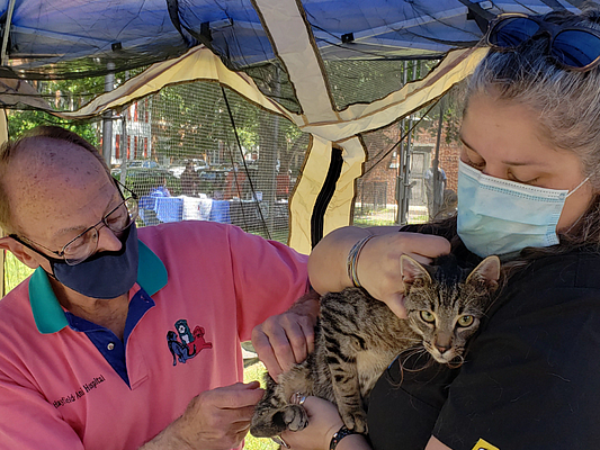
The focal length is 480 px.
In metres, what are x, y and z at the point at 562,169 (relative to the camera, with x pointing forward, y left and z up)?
(1.32, -0.74, 0.16)

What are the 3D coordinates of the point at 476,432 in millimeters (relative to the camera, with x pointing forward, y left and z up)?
(1079, -405, -475)

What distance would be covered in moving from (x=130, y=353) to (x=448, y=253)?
1.55 metres

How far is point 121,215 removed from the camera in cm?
252

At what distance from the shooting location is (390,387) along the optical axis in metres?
1.51

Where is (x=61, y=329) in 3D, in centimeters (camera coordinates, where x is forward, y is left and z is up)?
(228, 110, -48)

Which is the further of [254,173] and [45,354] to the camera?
[254,173]

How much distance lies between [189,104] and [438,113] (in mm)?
2756

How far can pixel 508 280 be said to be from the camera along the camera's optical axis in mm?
1404

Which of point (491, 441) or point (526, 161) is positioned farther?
point (526, 161)

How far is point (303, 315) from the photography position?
2.39 meters

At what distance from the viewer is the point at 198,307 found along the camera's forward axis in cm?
262

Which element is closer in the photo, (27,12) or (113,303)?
(113,303)

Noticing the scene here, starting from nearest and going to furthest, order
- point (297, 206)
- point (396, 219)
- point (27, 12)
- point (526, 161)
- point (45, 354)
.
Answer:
point (526, 161)
point (45, 354)
point (27, 12)
point (297, 206)
point (396, 219)

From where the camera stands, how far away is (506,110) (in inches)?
51.2

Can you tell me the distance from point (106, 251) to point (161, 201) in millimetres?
3140

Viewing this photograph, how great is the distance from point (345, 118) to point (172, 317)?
101 inches

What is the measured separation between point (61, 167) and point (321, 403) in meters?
1.62

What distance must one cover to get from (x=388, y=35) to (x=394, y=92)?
1.68 feet

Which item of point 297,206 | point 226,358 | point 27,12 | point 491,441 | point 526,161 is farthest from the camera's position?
point 297,206

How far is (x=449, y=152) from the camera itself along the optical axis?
18.8ft

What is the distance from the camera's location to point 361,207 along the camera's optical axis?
20.5ft

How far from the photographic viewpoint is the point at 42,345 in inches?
88.5
